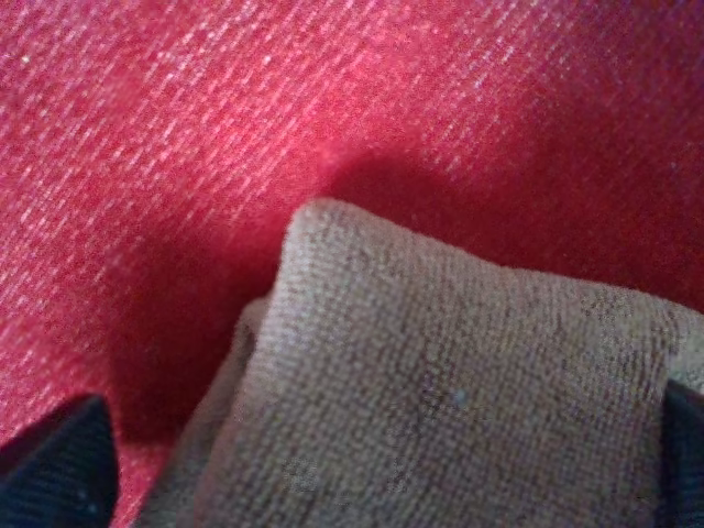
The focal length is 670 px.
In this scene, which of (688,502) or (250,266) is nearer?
(688,502)

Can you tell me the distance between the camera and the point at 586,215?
0.425 feet

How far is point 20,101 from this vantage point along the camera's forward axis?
116 millimetres

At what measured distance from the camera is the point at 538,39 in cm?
11.9

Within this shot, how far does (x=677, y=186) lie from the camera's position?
129 millimetres

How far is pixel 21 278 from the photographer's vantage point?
125mm

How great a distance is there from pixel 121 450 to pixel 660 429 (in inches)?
4.04

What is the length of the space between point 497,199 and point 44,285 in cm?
8.7

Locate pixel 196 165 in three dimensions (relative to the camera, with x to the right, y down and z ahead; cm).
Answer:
(-2.8, -1.7, 12.1)

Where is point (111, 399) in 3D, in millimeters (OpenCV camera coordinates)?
(-48, 28, 134)

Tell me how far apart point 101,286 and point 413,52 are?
0.236ft

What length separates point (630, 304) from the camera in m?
0.122

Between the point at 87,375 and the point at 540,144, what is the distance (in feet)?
0.321

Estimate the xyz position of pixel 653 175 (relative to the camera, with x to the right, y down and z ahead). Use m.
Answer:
(0.058, -0.016, 0.128)

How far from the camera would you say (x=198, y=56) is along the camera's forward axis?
116 millimetres

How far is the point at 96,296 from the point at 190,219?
24mm

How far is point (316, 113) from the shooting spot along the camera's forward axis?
0.394ft

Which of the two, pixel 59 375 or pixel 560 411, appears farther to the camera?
pixel 59 375

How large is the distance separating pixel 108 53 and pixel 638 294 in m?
0.103

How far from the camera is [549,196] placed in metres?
0.128
